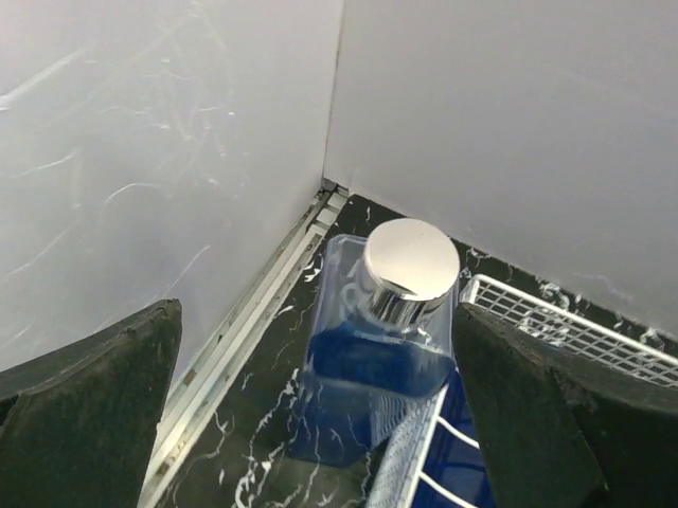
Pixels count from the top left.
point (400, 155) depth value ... 51.3 cm
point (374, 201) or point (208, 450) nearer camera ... point (208, 450)
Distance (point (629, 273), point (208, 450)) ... 45.8 cm
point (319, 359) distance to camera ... 18.7 cm
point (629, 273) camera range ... 48.8 cm
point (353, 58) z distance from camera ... 44.8 cm
